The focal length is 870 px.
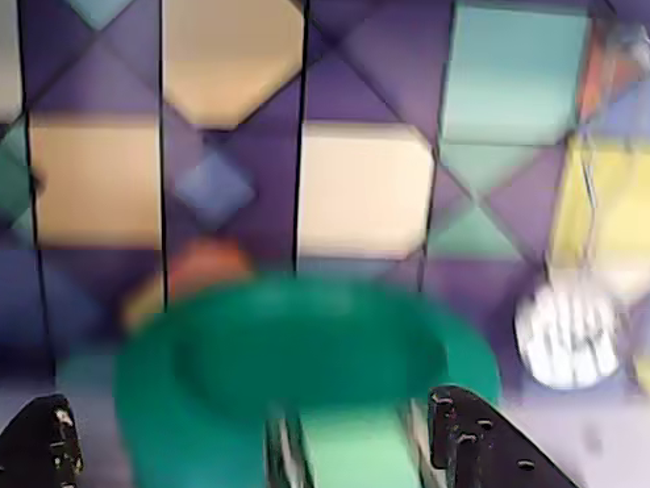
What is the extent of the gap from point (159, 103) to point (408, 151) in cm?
10.8

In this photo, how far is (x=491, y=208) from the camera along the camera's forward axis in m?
0.389

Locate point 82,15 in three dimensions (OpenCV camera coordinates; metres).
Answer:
(-0.099, -0.093, 0.346)

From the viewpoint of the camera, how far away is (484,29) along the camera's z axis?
356 millimetres

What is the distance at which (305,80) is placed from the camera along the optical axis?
36.1cm

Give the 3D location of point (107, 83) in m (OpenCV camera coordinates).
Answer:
(-0.091, -0.067, 0.358)

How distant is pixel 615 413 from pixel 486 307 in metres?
0.098

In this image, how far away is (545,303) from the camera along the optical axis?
1.285 feet

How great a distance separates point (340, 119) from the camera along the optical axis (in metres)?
0.369

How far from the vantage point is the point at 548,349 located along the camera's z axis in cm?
39.1

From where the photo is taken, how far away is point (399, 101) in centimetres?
36.7

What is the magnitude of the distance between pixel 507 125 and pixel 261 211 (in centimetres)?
11.4

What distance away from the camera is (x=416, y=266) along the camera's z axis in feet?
1.311

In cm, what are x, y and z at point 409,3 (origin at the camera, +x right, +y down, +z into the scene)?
(3.5, -9.9, 35.0)

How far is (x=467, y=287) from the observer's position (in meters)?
0.405

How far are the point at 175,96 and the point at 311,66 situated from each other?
58 millimetres

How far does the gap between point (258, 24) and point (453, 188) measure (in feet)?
0.367

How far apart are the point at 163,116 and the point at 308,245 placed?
0.086 m
